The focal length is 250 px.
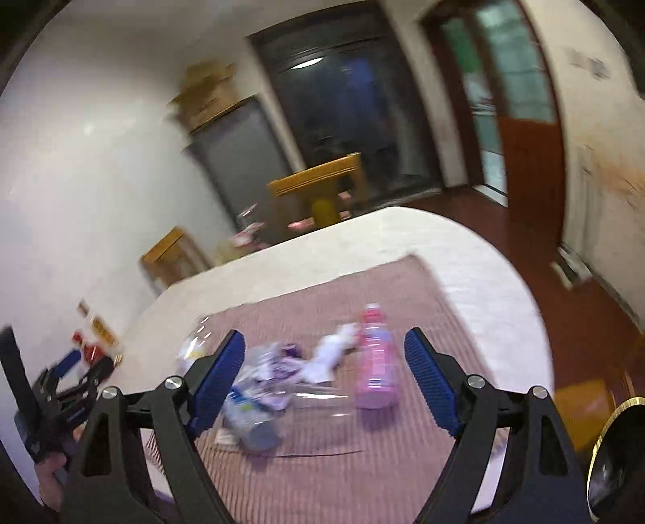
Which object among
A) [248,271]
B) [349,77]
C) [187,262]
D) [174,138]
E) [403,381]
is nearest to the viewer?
[403,381]

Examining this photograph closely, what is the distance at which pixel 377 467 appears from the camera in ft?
0.70

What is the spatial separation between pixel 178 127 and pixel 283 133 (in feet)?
3.63

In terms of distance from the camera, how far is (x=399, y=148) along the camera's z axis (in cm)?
261.9

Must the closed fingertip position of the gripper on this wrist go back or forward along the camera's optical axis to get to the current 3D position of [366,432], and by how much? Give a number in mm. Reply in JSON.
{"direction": "forward", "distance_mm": 129}

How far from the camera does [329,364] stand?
0.36 m

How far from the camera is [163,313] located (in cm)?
79.4

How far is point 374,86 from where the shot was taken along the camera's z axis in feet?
7.15

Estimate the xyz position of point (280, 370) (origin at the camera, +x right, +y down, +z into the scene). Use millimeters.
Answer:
(-74, 169, 373)

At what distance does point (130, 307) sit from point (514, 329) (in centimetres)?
135.2

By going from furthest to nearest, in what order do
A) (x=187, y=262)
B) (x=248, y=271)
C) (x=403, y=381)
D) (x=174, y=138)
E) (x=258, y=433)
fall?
(x=174, y=138) > (x=187, y=262) > (x=248, y=271) > (x=403, y=381) > (x=258, y=433)

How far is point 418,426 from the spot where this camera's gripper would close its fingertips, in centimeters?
22.3

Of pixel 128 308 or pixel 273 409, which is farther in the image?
pixel 128 308

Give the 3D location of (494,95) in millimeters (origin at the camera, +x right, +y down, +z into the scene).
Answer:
(1401, -1424, 1323)

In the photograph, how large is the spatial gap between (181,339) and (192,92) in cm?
185.0

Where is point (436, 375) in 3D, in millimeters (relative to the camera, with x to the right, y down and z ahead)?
(43, 43, 83)

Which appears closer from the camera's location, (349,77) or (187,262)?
(187,262)

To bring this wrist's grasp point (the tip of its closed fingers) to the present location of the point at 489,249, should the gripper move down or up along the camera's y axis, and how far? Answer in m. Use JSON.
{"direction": "up", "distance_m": 0.073}

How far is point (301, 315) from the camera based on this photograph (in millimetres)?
509

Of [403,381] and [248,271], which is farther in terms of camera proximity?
[248,271]

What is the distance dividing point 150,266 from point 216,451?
108.6cm

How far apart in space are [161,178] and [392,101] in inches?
97.14

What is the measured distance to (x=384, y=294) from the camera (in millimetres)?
469

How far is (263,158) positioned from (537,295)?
214.0cm

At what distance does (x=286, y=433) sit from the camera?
11.47 inches

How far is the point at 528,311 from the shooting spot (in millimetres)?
292

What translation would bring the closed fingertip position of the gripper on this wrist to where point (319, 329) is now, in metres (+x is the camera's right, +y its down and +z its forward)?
(-0.014, 0.082, 0.326)
